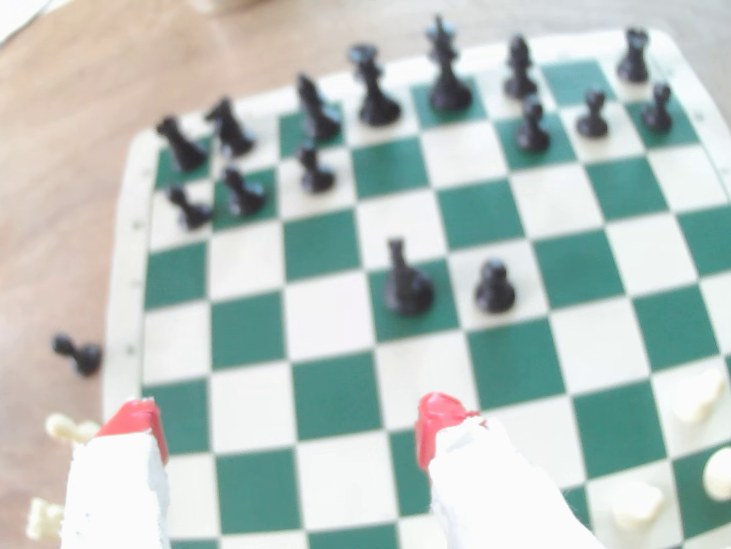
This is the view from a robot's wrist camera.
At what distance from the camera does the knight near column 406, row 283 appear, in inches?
9.5 in
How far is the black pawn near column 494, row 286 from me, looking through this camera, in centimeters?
23.7 cm
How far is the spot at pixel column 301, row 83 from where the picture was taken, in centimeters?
28.3 cm
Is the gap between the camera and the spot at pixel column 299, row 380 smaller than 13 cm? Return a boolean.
false
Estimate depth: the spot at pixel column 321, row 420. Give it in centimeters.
23.6 cm
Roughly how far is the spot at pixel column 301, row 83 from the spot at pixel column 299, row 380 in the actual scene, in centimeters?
13.8 cm
